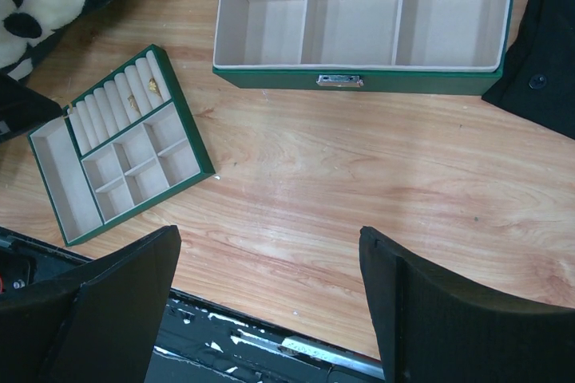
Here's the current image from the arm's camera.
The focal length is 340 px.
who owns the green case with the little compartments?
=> can't tell who owns it from a photo.
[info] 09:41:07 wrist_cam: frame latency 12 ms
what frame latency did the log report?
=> 12 ms
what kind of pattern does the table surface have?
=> light wood grain
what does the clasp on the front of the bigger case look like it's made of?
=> it looks like shiny silvery metal.
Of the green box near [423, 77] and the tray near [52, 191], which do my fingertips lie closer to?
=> The green box.
